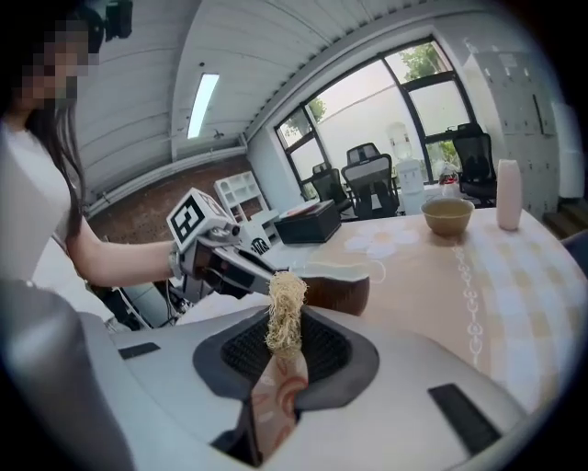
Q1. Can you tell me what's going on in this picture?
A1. A wide-angle view from a gripper shows a tangled, straw-coloured clump between its jaws, with a person holding another gripper device beside a table in a room with office chairs and large windows.

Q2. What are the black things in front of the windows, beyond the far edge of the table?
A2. Office chairs

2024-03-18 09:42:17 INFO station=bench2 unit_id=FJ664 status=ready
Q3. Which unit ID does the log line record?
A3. The log line records the unit ID FJ664.

Q4. Roughly how far is the point at (x=232, y=160) from the point at (x=230, y=201) in the actual scene (m)? Digits only.
A4. 1.18

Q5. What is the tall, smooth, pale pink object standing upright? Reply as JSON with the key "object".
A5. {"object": "bottle"}

